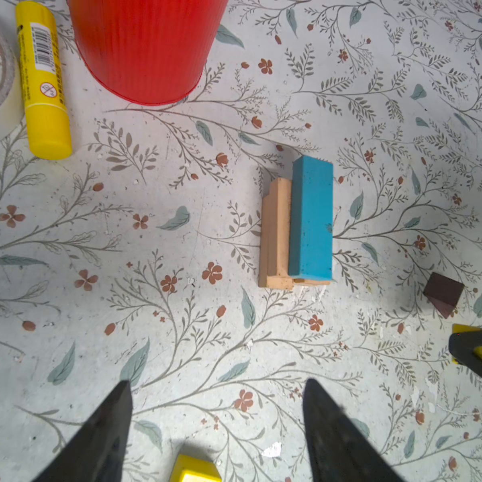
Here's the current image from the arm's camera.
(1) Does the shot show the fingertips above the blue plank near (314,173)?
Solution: No
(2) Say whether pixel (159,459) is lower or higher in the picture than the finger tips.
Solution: Lower
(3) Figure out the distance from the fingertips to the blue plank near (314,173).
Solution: Approx. 175 mm
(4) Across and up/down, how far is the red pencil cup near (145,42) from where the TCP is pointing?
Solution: Left 42 mm / up 116 mm
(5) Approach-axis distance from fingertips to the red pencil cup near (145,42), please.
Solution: Approx. 145 mm
